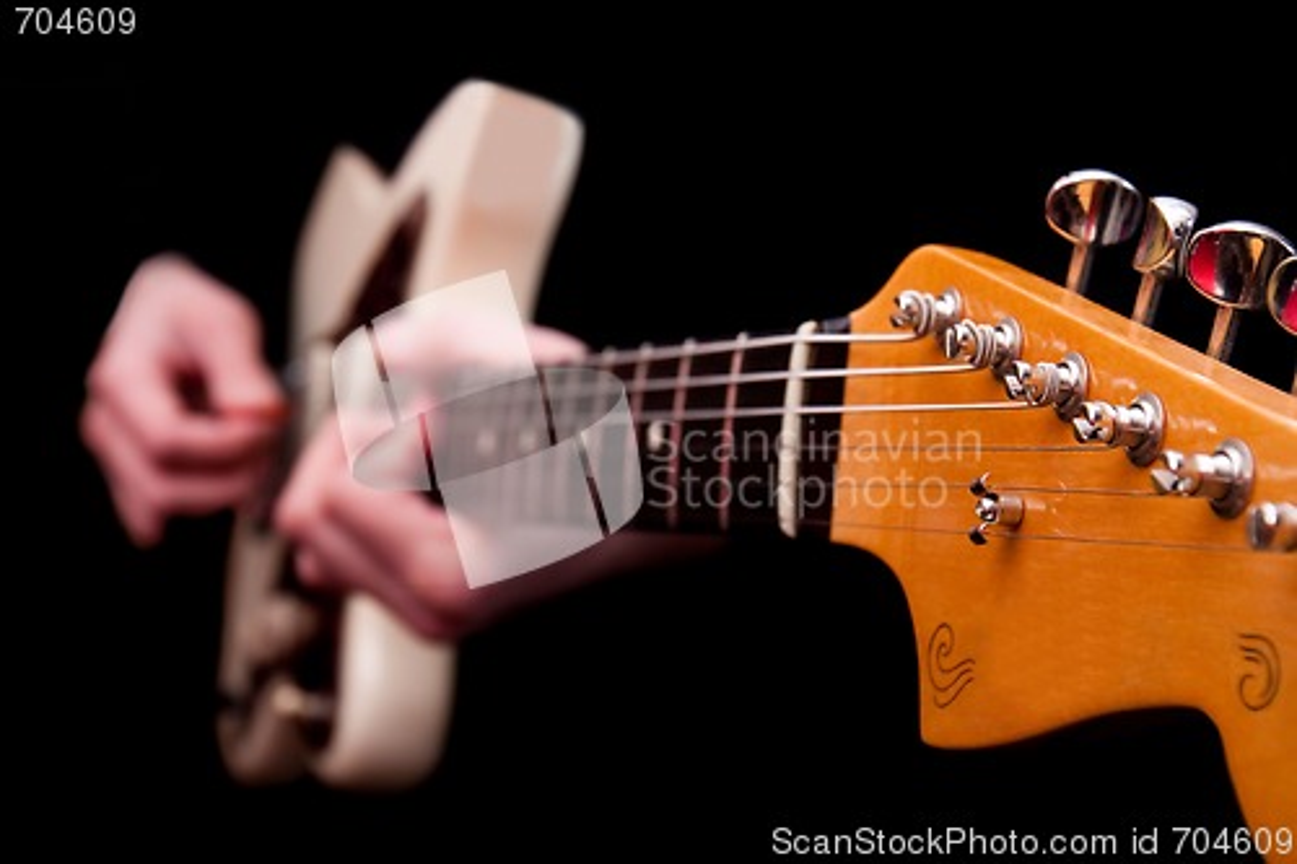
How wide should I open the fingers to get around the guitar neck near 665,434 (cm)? approx. 5.7 cm
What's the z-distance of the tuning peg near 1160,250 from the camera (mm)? approx. 547 mm
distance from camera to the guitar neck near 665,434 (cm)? approx. 70.7 cm
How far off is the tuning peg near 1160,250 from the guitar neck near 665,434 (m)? approx. 0.205 m
